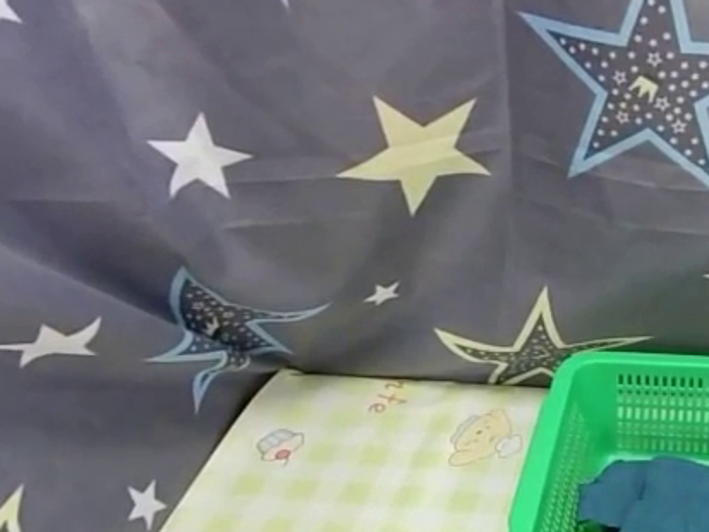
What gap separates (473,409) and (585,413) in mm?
160

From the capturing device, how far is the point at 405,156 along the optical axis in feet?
2.155

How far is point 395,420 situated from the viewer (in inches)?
31.92

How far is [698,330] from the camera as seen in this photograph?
688 mm

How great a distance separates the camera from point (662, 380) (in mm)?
665

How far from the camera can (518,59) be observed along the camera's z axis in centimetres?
60.8

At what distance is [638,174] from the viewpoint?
58.3 centimetres

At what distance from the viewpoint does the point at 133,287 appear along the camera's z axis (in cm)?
71.1

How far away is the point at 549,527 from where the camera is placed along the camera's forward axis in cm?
56.4

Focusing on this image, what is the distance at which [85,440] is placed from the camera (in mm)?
689

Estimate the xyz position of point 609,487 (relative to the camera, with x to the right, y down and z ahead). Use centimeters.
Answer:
(17.3, 17.6, 56.8)

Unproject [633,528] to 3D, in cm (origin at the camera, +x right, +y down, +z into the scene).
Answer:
(17.8, 19.7, 52.8)

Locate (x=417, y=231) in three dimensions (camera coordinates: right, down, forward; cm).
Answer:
(5.1, -3.2, 72.1)
